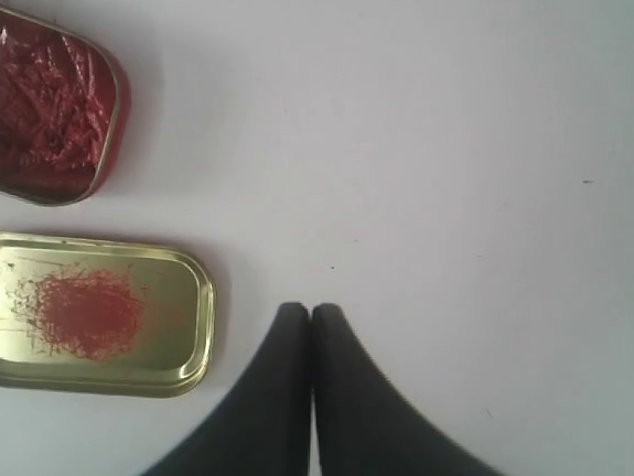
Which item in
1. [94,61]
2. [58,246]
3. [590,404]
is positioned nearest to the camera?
[94,61]

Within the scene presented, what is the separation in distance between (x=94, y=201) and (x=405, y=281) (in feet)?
0.569

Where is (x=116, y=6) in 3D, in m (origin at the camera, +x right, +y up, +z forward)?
(-0.099, 0.115, 0.267)

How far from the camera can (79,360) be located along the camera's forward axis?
301 millimetres

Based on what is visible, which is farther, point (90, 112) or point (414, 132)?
point (414, 132)

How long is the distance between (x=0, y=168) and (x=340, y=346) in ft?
0.771

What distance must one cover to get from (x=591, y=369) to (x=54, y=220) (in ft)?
1.018

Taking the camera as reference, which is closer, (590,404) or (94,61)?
(94,61)

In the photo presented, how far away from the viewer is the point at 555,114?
29.0cm

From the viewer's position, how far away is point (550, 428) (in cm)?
32.8

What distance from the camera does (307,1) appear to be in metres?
0.271

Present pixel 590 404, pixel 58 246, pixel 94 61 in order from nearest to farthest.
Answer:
1. pixel 94 61
2. pixel 58 246
3. pixel 590 404

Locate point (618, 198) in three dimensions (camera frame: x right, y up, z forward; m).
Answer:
(0.163, 0.021, 0.301)

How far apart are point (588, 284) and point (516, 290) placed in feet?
0.131

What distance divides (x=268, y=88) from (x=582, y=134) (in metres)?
0.168

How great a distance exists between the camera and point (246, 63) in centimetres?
27.6

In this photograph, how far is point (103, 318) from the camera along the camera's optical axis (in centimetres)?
29.6

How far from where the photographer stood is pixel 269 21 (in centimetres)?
27.3

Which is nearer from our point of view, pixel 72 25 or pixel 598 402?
pixel 72 25

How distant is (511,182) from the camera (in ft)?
0.973

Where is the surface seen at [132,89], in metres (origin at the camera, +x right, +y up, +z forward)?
(-0.094, 0.076, 0.276)

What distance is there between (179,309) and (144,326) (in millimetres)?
21

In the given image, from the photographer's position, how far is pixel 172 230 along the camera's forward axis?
29.2 centimetres
